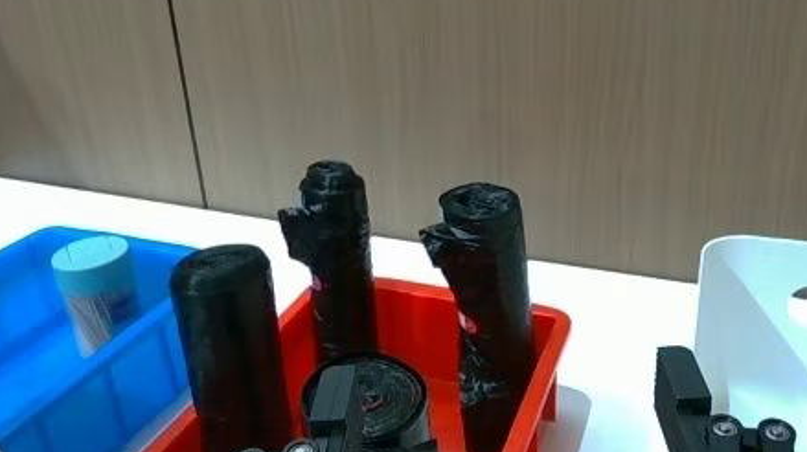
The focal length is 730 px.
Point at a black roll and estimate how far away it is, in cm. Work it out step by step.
Position in the image: (223, 289)
Edges: (194, 401), (285, 388)
Apparent size = sqrt((285 - 194)**2 + (401 - 388)**2) = 92 px
Physical size ~ 4.2 cm
Depth = focal length * physical size / apparent size = 730 * 4.2 / 92 = 33.3 cm
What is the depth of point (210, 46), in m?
0.698
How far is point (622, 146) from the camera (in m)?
0.609
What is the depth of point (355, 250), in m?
0.445
